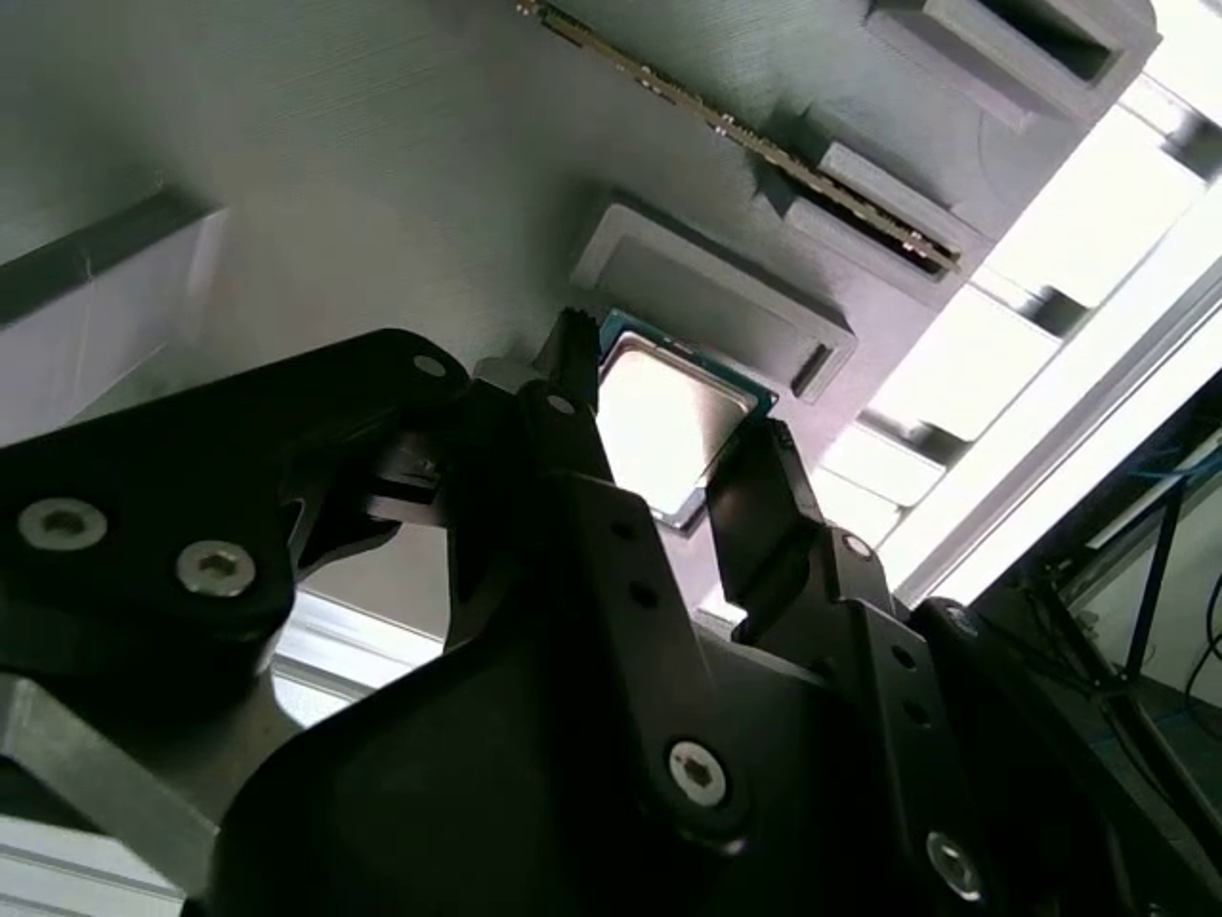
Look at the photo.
the grey holder block near (673, 277) real-world length (inches) = 2.3
width of the grey holder block near (673, 277) in scene (inches) = 0.7
